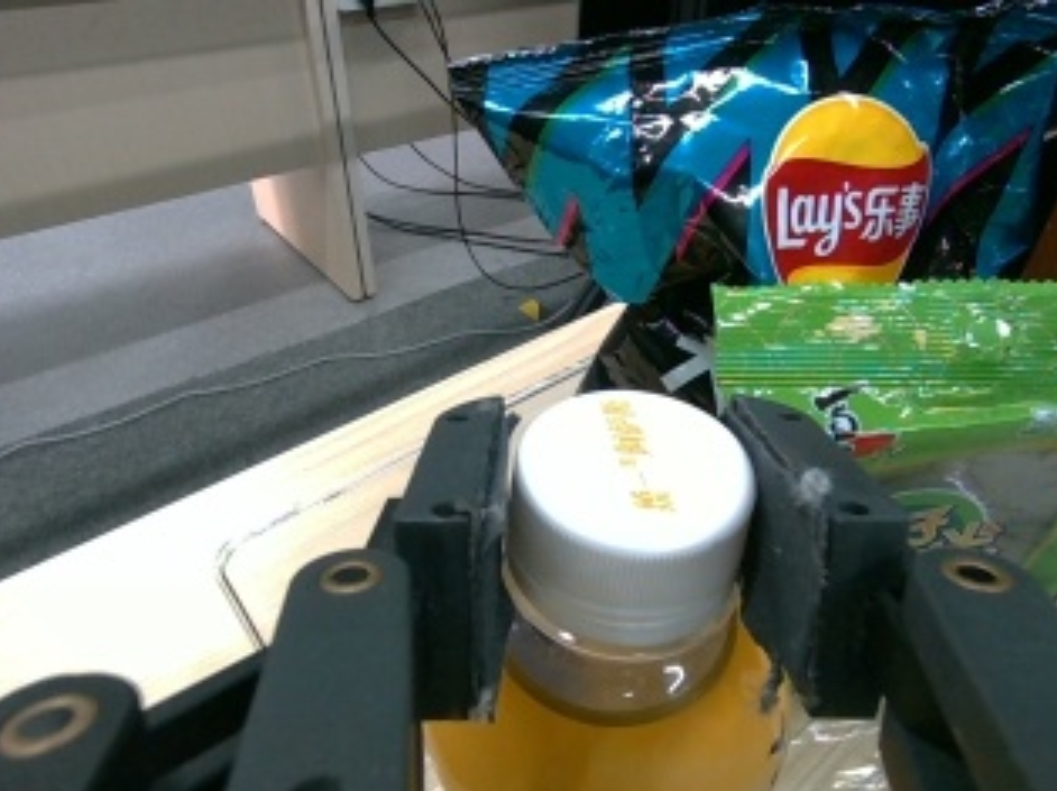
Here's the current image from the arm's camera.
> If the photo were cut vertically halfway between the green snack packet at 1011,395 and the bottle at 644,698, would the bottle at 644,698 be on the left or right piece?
Left
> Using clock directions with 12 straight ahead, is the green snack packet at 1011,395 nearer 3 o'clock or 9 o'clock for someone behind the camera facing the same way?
3 o'clock
